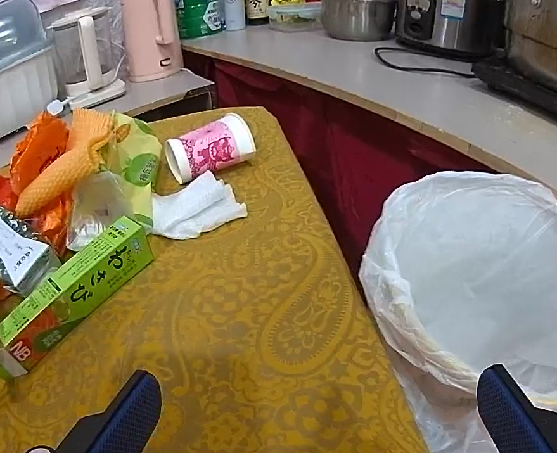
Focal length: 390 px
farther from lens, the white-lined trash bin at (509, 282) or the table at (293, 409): The white-lined trash bin
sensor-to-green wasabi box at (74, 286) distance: 0.27 meters
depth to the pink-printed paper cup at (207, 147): 0.41 meters
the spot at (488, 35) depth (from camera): 0.70 meters
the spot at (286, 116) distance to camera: 0.83 meters
